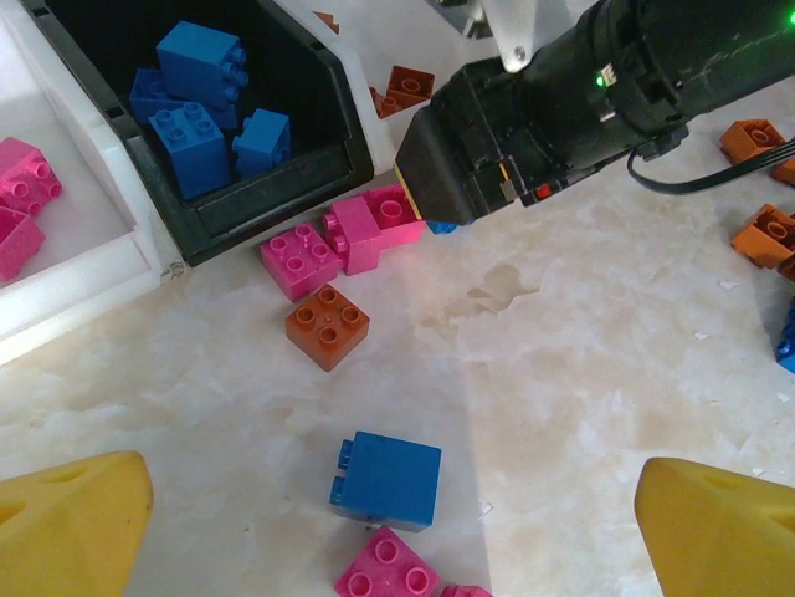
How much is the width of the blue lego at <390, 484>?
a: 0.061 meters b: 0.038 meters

b

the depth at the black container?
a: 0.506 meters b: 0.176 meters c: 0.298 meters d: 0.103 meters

c

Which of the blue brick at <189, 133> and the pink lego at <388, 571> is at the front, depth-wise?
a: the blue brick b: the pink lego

b

